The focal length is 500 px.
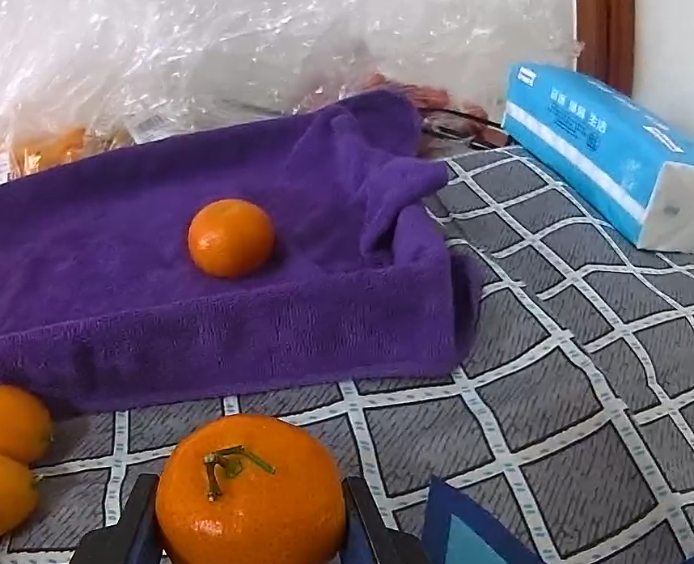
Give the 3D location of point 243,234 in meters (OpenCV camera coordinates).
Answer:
(-0.045, -0.022, 0.218)

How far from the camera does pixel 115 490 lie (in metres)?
0.14

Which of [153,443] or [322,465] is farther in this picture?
[153,443]

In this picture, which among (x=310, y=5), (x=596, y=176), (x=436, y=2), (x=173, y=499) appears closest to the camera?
(x=173, y=499)

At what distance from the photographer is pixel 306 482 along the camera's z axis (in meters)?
0.09

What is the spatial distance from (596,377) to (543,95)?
211mm

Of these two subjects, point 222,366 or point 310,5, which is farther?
point 310,5

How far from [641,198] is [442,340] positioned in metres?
0.15

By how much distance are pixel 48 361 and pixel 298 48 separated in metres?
0.28

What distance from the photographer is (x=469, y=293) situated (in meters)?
0.20

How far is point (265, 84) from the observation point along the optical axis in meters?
0.36

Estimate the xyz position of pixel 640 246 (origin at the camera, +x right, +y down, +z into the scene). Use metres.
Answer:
(0.160, -0.025, 0.237)

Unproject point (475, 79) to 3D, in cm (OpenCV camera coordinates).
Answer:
(12.2, -18.5, 42.0)

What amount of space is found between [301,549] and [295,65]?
13.36 inches

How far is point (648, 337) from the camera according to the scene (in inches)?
7.03

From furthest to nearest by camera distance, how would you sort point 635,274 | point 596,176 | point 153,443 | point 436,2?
point 436,2
point 596,176
point 635,274
point 153,443

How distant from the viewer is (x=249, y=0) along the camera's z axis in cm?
30.0

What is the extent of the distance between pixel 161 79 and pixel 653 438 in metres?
0.37

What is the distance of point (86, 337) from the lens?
15.4cm

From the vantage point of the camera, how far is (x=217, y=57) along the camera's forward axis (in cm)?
33.5

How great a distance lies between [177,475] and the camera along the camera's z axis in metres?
0.09

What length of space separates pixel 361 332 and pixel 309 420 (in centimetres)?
3.4
